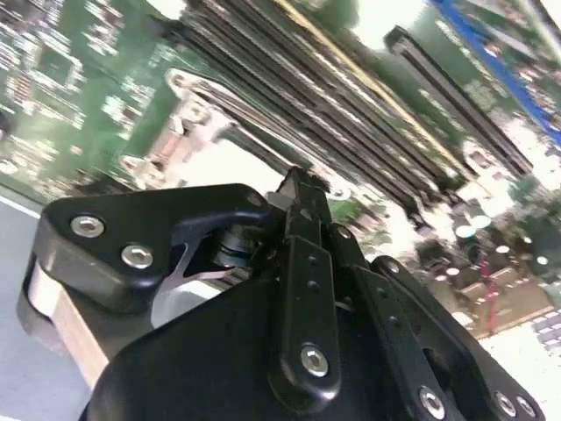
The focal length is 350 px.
Is the point at (190, 30) nearer the camera than the point at (304, 175) is?
Yes
What is the distance between the camera and the point at (532, 134) (inches)?
It's 6.1 in away.
In the actual world, the point at (550, 164) is how far from the point at (304, 175) (inches)?
About 4.6 in, straight-line.
